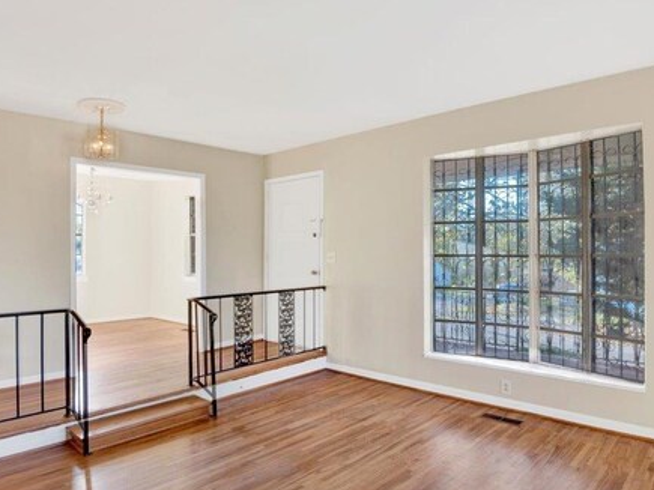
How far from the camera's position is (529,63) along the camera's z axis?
11.5ft

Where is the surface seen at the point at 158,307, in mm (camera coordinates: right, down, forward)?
(-3094, 1151, 8265)

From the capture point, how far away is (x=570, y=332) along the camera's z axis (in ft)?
13.7

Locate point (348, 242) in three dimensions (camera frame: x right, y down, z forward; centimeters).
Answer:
(23, -2, 542)

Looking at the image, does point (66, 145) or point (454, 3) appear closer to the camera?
point (454, 3)

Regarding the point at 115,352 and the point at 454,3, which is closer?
the point at 454,3

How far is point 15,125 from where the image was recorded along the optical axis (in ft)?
14.0

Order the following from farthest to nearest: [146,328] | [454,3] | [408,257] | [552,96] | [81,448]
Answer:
[146,328] > [408,257] > [552,96] > [81,448] > [454,3]

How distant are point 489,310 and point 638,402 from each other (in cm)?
139

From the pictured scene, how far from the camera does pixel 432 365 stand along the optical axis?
4.64 metres

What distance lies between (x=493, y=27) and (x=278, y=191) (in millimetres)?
3788

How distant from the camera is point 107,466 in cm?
297

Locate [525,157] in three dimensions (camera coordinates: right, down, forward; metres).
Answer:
(1.84, -0.81, 4.50)

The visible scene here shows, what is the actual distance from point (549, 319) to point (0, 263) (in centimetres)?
505

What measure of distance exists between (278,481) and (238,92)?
3.03 metres

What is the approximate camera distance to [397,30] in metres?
2.94

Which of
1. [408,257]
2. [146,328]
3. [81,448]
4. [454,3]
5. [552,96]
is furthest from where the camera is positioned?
[146,328]

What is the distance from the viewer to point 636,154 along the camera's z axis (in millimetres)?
3871

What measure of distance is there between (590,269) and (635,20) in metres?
1.97

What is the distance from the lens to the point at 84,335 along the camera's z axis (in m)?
3.25

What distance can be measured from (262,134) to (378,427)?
340cm

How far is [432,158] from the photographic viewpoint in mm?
4823

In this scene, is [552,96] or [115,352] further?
[115,352]
